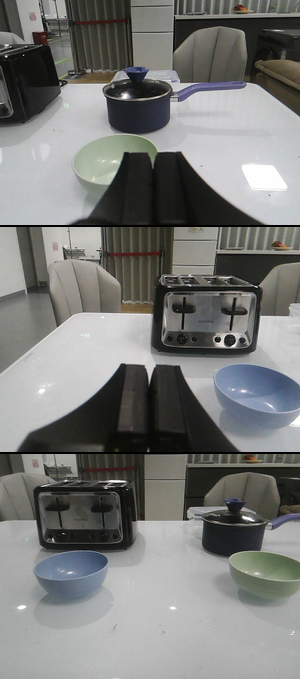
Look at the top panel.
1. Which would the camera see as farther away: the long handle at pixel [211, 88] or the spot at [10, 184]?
The long handle at pixel [211, 88]
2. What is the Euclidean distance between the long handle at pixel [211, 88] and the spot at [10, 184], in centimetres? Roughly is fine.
48 centimetres
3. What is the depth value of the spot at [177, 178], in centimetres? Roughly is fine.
10 centimetres
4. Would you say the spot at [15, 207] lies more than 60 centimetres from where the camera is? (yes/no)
No
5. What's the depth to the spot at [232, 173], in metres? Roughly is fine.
0.41 metres
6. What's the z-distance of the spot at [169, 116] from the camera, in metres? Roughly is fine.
0.60 metres
